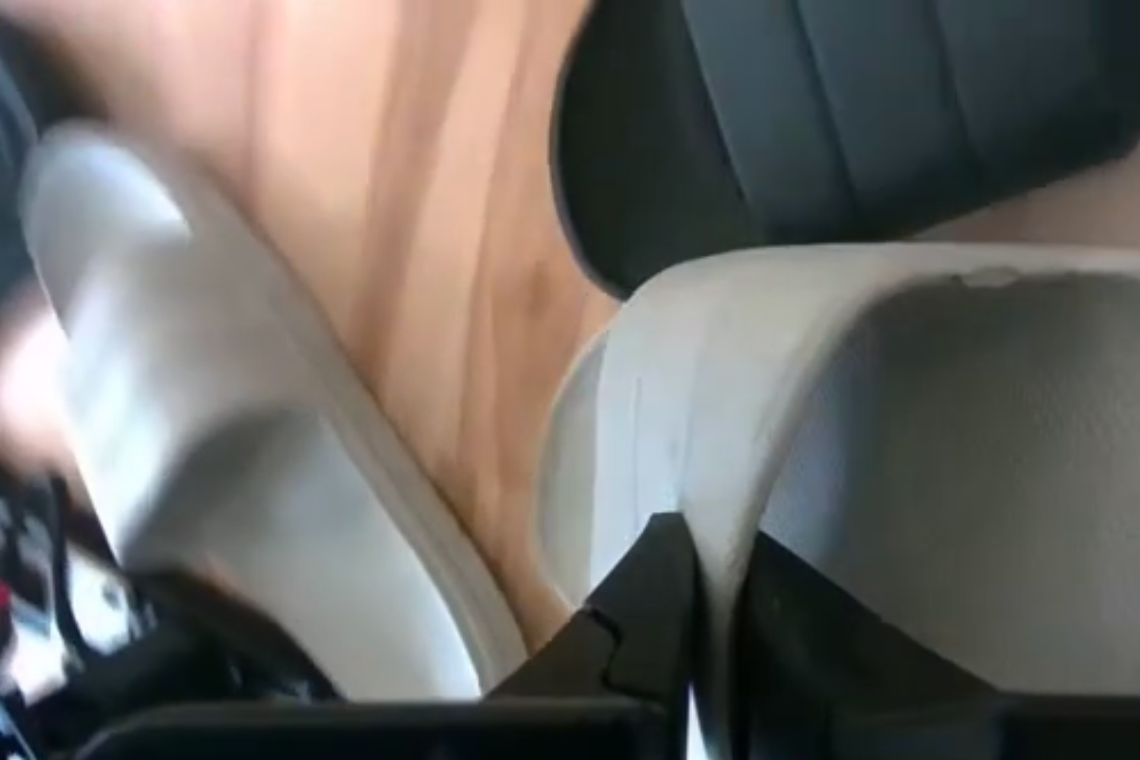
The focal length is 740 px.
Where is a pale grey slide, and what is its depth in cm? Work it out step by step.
Position in the image: (255, 481)
Edges: (101, 521), (345, 362)
Size in pixels = √((345 - 101)² + (521 - 362)²) = 291 px
Physical size ≈ 9.5 cm
Distance from the camera = focal length · physical size / size in pixels = 740 · 9.5 / 291 = 24.2 cm
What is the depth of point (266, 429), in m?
0.238
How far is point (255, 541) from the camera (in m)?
0.282
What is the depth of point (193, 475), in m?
0.236
